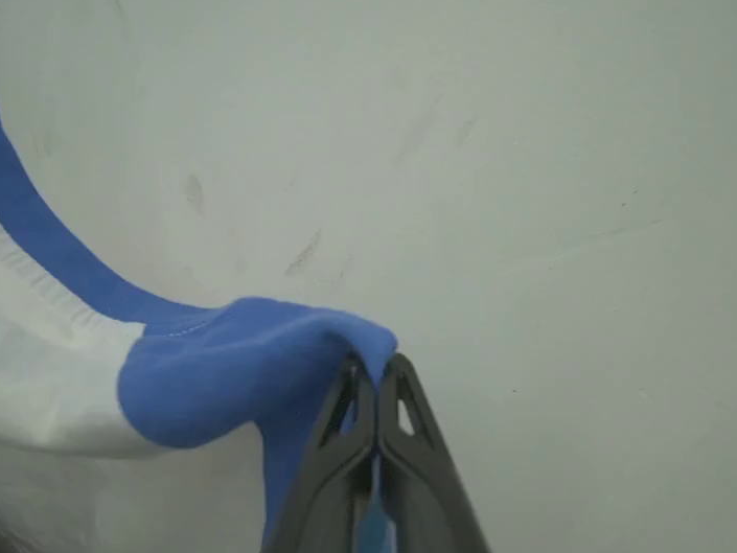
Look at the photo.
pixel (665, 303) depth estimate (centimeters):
18.5
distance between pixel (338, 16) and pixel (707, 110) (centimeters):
14.0
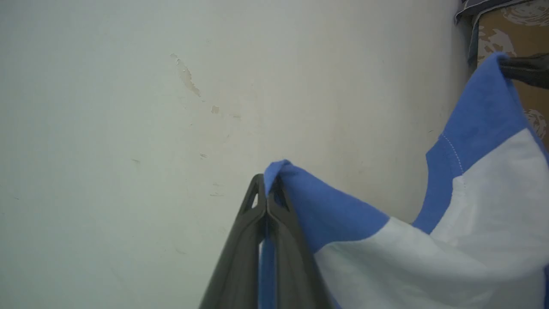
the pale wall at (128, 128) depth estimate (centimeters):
36.9
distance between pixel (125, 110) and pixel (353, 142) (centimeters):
55.4
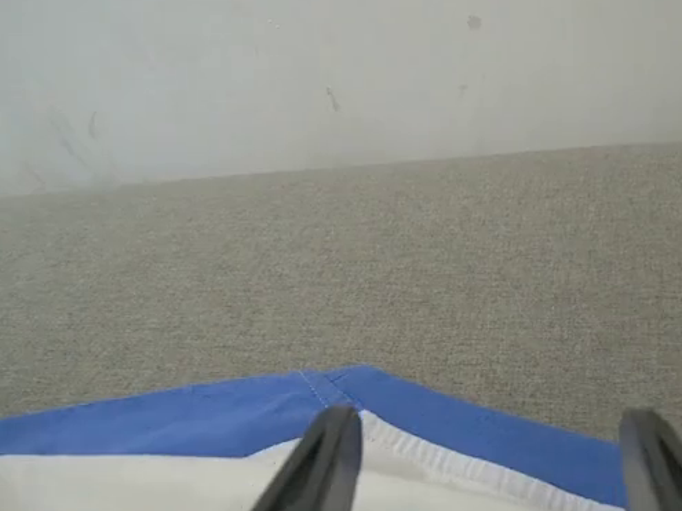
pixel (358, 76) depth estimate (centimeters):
57.1
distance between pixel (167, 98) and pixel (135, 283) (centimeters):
30.0
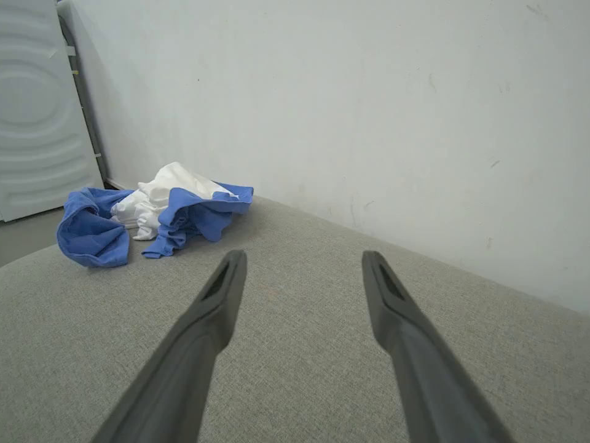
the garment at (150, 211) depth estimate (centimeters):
45.2
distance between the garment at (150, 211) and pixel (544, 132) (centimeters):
55.3
